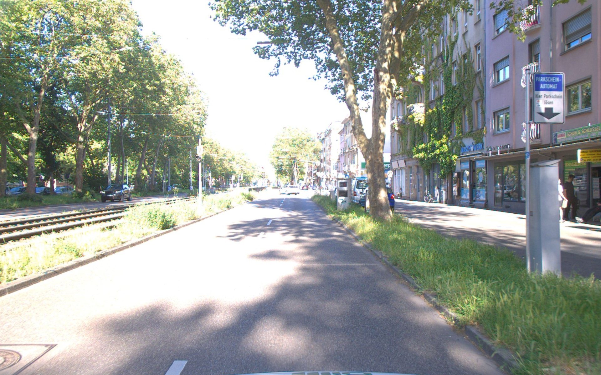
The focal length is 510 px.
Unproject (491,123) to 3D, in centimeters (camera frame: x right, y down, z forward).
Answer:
(1160, -360, 3142)

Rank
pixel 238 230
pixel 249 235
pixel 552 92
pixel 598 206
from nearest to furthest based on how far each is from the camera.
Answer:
pixel 552 92, pixel 249 235, pixel 238 230, pixel 598 206

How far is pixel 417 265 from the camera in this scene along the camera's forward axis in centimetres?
835

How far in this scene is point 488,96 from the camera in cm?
3211

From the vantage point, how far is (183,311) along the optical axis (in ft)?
20.7

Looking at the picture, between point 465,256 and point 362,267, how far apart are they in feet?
6.75

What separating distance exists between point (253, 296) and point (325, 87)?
15201 mm

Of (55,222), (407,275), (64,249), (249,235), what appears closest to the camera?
(407,275)

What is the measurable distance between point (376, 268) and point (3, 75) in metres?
36.0

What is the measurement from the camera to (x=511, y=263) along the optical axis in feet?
26.3

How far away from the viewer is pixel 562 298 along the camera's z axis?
5211mm

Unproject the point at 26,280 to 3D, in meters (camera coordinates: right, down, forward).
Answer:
(-4.19, 1.38, 7.58)

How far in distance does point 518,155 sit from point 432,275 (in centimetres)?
2229

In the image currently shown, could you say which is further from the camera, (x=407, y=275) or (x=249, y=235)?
(x=249, y=235)

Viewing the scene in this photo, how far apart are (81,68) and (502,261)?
35.5 meters

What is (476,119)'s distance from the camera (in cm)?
3448

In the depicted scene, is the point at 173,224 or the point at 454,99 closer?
the point at 173,224

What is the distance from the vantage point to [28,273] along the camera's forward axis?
7789 millimetres

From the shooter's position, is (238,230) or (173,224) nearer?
(173,224)

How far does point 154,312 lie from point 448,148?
36.3 m

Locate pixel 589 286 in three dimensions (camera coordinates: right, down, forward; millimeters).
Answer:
(3029, 1040, 5395)

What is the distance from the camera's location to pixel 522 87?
27531mm

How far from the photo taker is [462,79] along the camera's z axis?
1458 inches
